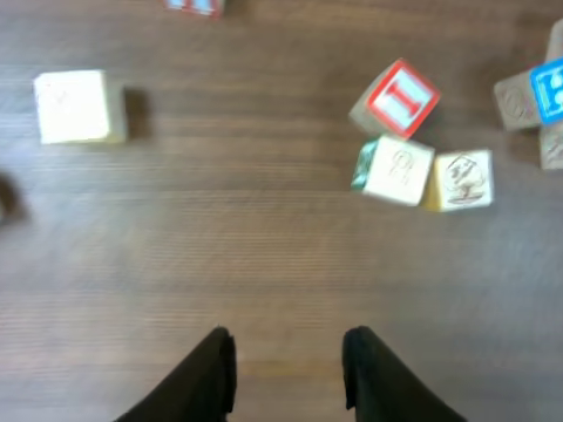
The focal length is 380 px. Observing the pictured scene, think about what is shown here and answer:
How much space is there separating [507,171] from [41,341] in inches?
11.44

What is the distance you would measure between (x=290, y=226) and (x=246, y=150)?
5.0 cm

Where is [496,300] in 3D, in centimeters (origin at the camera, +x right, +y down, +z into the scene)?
(13.6, 5.7, 23.3)

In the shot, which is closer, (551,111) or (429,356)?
(551,111)

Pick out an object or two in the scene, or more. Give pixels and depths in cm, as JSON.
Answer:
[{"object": "red-faced cube", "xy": [399, 96], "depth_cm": 19.0}]

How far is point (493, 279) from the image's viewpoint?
0.23 m

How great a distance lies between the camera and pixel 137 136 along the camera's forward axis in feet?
0.70

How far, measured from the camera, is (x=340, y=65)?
8.57 inches

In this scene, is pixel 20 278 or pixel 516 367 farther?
pixel 516 367

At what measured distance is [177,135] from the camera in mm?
214

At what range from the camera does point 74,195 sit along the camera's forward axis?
8.36 inches

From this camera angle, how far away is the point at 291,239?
22.2 centimetres

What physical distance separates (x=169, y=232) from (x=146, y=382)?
0.09 meters

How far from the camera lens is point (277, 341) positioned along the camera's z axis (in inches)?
8.87

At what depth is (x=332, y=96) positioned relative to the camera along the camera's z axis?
21.9 centimetres

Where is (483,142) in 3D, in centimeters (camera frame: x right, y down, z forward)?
(12.3, -4.2, 22.7)

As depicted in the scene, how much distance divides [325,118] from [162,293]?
5.38 inches

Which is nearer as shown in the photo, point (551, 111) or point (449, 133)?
point (551, 111)
